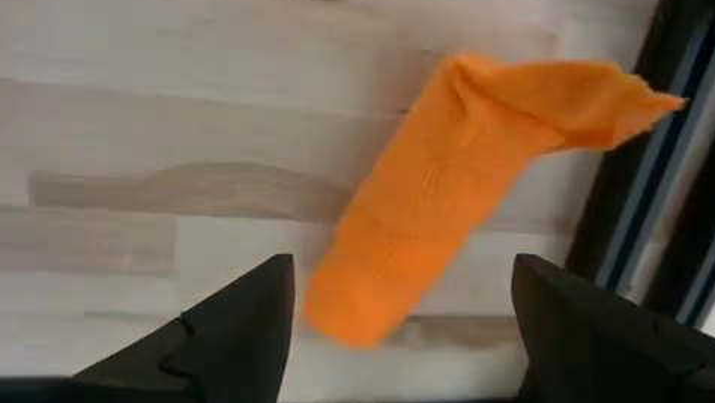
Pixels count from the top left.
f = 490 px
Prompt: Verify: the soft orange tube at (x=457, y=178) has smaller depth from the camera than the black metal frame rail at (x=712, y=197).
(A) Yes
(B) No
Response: A

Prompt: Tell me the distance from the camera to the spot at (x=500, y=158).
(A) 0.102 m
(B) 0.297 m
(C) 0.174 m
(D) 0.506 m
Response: C

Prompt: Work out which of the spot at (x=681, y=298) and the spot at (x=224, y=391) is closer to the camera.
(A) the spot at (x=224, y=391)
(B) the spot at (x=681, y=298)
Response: A

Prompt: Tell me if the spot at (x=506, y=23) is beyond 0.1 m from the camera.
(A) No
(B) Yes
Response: B

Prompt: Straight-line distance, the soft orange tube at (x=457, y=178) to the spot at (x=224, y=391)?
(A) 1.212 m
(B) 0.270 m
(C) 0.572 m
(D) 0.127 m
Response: D

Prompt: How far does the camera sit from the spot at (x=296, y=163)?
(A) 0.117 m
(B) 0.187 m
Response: B

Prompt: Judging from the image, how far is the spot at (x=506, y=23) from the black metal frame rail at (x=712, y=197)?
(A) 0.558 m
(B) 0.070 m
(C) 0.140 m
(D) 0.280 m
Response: C

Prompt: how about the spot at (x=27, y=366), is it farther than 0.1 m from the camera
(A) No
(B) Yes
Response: B

